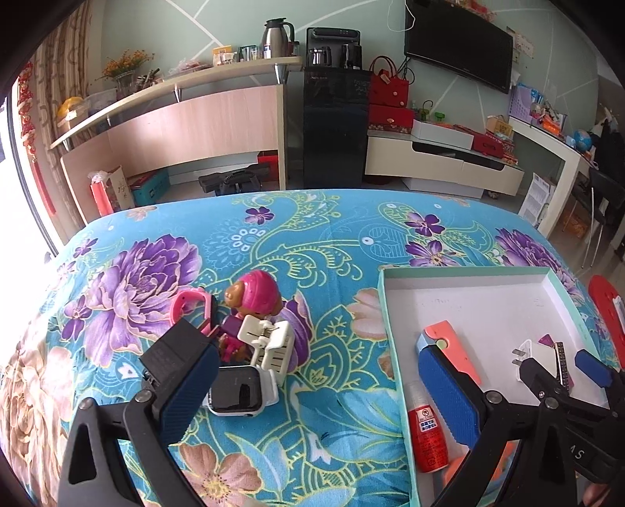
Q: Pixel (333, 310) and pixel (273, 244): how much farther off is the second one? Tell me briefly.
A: Pixel (273, 244) sits deeper in the scene than pixel (333, 310), by 61 mm.
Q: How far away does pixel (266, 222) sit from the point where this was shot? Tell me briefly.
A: From the lens, pixel (266, 222) is about 319 mm away.
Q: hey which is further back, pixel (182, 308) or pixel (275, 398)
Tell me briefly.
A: Between pixel (182, 308) and pixel (275, 398), the object deeper in the scene is pixel (182, 308).
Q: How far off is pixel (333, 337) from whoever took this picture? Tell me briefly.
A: In this image, the depth of pixel (333, 337) is roughly 210 mm.
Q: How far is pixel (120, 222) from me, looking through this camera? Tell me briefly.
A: In this image, the depth of pixel (120, 222) is roughly 343 mm.
